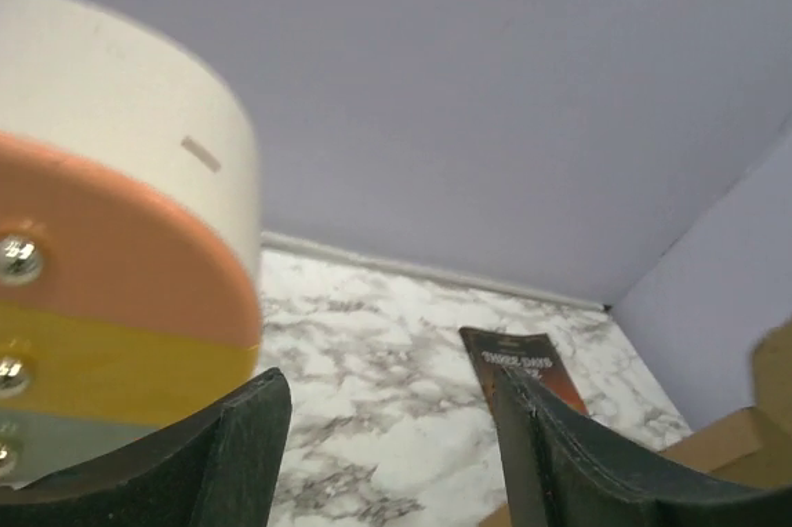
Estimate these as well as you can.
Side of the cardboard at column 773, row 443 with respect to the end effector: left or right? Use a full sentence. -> Relative to the gripper, the cardboard at column 773, row 443 is on the right.
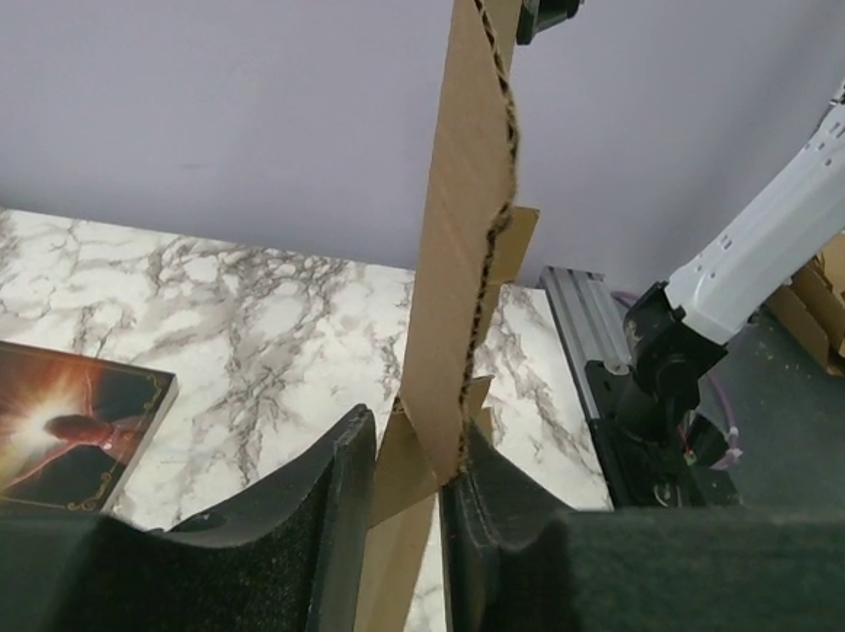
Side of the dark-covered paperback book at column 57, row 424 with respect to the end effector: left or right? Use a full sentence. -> Relative to the gripper, the dark-covered paperback book at column 57, row 424 is on the left.
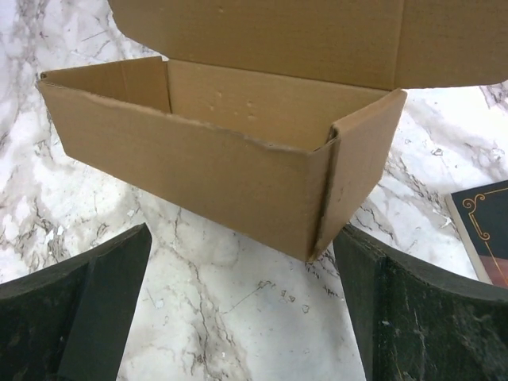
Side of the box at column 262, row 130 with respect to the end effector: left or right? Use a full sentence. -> Relative to the gripper, the box at column 262, row 130 is on the right.
